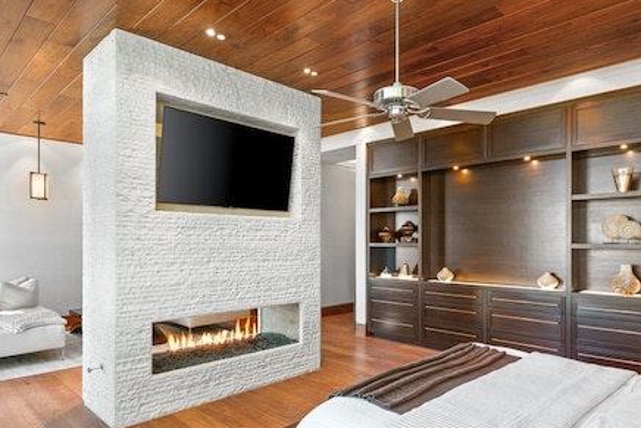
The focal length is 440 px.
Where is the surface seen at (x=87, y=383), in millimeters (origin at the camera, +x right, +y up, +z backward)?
(-1901, -1392, -3606)

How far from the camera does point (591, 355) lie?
418cm

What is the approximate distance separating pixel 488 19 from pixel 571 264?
2665 mm

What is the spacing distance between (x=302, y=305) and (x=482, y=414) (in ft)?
9.72

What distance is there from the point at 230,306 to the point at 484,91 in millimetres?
3589

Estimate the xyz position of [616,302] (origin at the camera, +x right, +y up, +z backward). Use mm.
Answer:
(2890, -861, -4078)

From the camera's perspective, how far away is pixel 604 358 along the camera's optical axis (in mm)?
4094

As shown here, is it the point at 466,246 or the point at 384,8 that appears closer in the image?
the point at 384,8

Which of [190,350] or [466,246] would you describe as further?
[466,246]

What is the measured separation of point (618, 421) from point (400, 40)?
9.88 ft

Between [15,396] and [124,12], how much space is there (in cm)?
331

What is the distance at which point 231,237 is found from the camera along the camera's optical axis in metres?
4.00

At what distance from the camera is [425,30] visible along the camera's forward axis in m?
3.41

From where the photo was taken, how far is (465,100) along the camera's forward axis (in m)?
5.20

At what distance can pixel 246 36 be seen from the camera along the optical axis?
356 centimetres

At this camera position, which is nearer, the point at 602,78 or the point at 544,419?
the point at 544,419

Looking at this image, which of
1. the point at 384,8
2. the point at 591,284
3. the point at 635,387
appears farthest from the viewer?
the point at 591,284

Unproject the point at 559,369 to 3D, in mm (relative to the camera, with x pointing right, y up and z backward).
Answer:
(1309, -853, -2284)

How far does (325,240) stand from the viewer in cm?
810

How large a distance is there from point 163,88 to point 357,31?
161cm

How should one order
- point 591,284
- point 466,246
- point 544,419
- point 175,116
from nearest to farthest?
point 544,419 < point 175,116 < point 591,284 < point 466,246

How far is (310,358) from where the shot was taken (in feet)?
14.8

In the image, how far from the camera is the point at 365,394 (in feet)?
6.51
